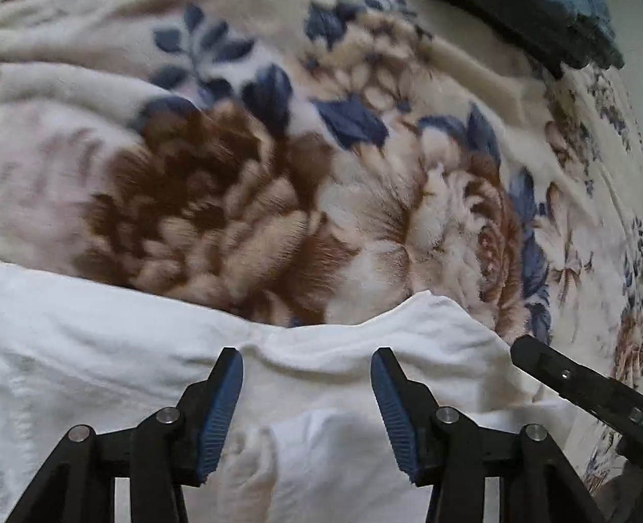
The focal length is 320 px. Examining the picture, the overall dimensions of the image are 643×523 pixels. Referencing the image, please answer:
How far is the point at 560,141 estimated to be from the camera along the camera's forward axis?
0.215 meters

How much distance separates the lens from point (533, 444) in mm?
63

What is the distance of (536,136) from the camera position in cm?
20.9

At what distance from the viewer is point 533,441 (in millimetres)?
65

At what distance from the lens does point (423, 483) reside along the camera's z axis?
0.215 ft

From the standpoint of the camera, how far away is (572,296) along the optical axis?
0.205 metres

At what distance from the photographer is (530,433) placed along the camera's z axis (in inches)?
2.66
